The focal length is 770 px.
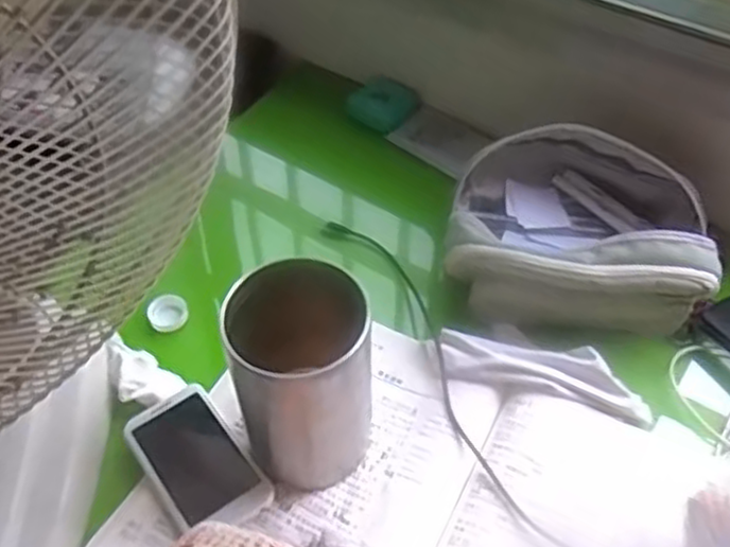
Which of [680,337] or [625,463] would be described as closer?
[625,463]

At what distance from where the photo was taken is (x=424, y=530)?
0.51 meters

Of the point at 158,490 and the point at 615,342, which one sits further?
the point at 615,342

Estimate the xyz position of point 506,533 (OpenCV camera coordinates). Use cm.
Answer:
(9.2, 17.0, 50.0)

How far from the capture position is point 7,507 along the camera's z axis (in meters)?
0.49

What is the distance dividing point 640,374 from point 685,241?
0.11m

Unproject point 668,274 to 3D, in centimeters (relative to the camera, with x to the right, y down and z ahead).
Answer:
(23.0, 0.0, 57.9)

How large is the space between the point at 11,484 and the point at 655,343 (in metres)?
0.49

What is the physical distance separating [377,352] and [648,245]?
22.5 centimetres

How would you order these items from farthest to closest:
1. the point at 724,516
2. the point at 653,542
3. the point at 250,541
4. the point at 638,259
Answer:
1. the point at 638,259
2. the point at 653,542
3. the point at 724,516
4. the point at 250,541

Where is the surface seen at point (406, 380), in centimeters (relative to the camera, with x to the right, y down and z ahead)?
(3.2, 8.3, 59.2)

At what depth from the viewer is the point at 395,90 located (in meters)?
0.81

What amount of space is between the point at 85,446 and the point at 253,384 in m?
0.15

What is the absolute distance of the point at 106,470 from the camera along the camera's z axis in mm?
579

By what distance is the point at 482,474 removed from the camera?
530mm

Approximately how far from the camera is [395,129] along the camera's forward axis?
805 mm

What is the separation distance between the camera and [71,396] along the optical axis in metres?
0.55

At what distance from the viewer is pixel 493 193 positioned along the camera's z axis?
0.69 metres

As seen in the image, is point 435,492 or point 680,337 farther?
point 680,337

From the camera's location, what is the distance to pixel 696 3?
0.66m

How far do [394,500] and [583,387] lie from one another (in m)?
0.17

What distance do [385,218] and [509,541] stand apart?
3.003 feet

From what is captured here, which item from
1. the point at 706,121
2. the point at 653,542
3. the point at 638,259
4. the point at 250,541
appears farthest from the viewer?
the point at 706,121
